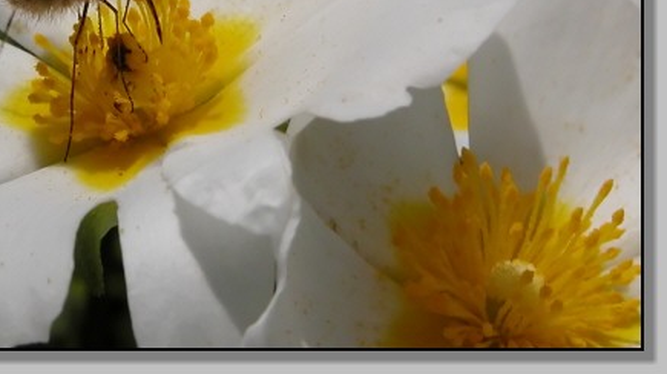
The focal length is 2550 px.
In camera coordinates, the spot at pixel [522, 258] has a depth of 150mm.
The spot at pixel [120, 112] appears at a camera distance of 153mm.
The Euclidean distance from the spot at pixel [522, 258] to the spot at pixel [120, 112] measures 25mm.
